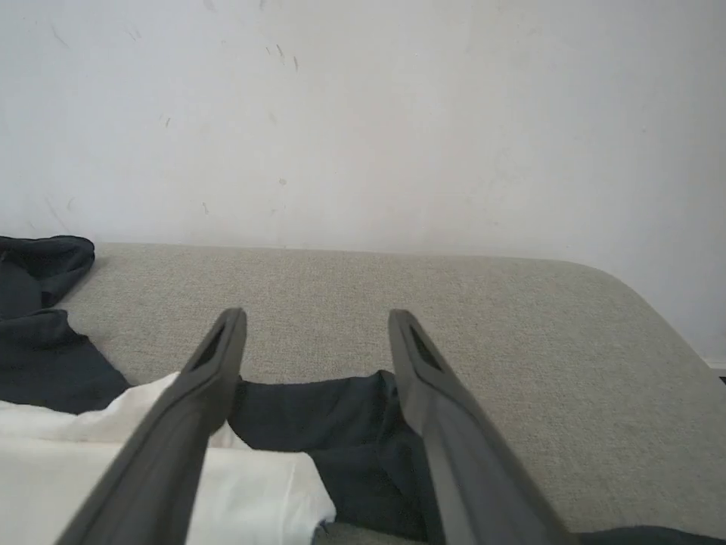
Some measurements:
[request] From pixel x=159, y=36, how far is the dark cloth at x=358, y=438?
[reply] Approx. 0.481 metres
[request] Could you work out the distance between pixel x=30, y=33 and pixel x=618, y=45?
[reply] Approx. 0.682 metres
